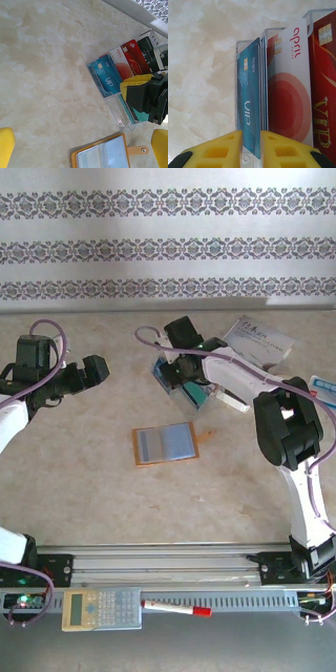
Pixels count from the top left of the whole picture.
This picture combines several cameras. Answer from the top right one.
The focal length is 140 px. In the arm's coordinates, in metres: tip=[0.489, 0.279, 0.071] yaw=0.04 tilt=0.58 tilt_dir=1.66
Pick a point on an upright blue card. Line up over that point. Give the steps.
Upright blue card: pixel (250, 104)
Going straight down, the gripper lands at: (252, 133)
Error right in the image: about -0.002 m
Error up in the image: about 0.021 m
Image right, in the arm's axes = (cos(yaw), sin(yaw)) = (cos(0.04), sin(0.04)) = (0.999, 0.040)
Image up, in the arm's axes = (-sin(yaw), cos(yaw)) = (-0.040, 0.999)
Move = error right * image right + error up * image up = -0.002 * (0.999, 0.040) + 0.021 * (-0.040, 0.999) = (-0.003, 0.021) m
Target = tip + move = (0.489, 0.279) + (-0.003, 0.021) = (0.486, 0.300) m
Distance to move = sqrt((-0.003)^2 + 0.021^2) = 0.021 m
Lined up already (within 0.02 m)? 0.021 >= 0.02, so no
